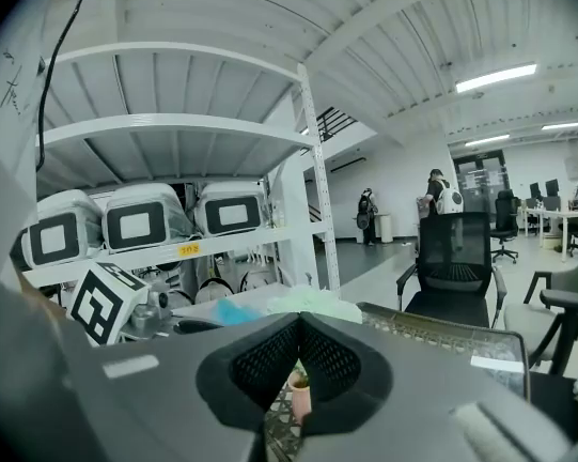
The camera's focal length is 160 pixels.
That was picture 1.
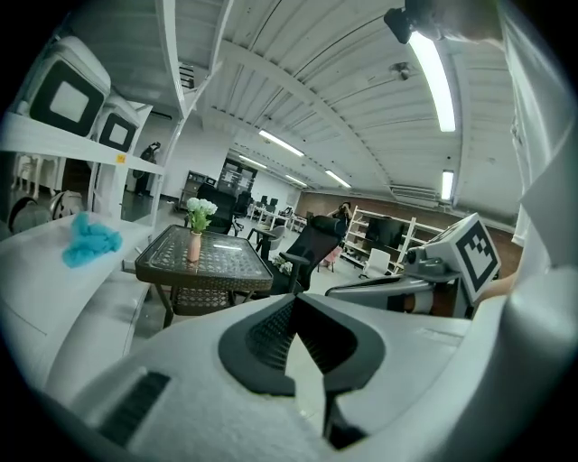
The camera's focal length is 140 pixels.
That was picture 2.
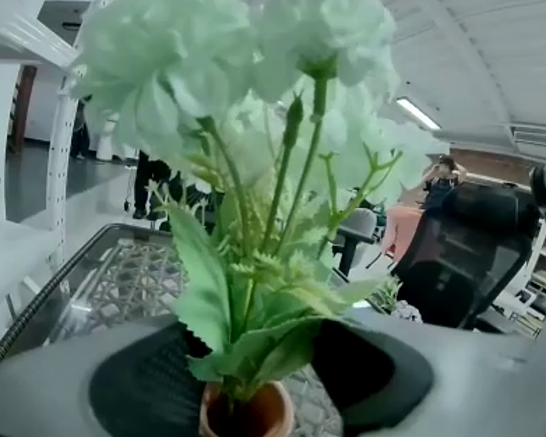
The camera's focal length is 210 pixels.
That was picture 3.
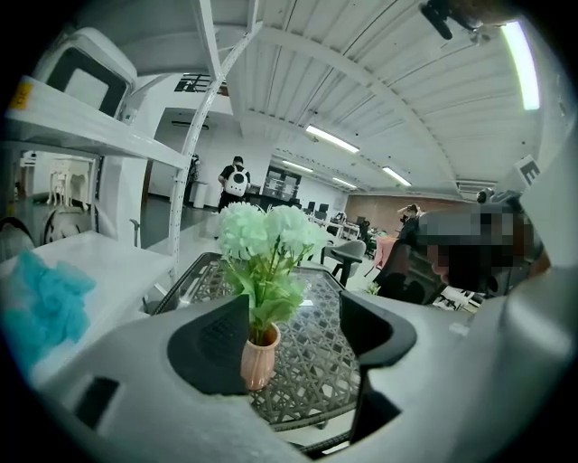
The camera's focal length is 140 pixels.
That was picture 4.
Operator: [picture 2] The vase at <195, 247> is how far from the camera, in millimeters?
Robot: 535 millimeters or so.
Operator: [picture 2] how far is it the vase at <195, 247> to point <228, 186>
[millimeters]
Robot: About 5087 millimeters, straight-line.
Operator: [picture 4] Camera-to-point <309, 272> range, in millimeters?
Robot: Close to 650 millimeters.
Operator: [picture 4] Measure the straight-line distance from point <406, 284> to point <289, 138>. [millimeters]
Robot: About 4176 millimeters.
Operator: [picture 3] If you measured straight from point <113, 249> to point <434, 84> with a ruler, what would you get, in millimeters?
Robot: Roughly 4047 millimeters in a straight line.
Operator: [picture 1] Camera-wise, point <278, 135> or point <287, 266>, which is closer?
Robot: Point <278, 135> is in front.
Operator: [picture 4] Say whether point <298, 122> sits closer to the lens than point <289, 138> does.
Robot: Yes.
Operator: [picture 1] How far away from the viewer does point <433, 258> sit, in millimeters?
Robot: 823 millimeters.
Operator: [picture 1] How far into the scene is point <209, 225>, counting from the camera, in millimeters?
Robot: I'd say 649 millimeters.
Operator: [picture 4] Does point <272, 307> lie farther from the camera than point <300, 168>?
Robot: No.
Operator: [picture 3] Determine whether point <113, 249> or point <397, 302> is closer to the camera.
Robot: point <113, 249>
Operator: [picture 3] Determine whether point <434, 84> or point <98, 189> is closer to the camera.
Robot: Should be point <98, 189>.
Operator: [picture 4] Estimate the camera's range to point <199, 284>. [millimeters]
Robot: It's 358 millimeters away.
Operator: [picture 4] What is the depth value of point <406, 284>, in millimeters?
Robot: The depth is 693 millimeters.
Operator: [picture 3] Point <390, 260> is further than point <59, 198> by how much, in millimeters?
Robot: Just about 2004 millimeters.
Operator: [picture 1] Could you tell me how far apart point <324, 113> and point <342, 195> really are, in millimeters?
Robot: About 2344 millimeters, straight-line.
